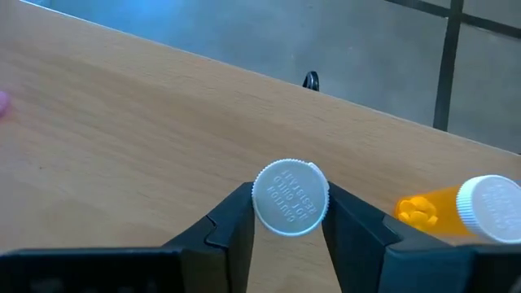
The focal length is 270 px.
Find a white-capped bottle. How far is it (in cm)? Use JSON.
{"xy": [291, 198], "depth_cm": 9.2}
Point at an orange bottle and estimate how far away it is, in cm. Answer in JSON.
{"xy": [456, 209], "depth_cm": 11.1}
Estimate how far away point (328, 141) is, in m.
0.175
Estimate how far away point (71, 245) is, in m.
0.147
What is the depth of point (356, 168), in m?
0.170
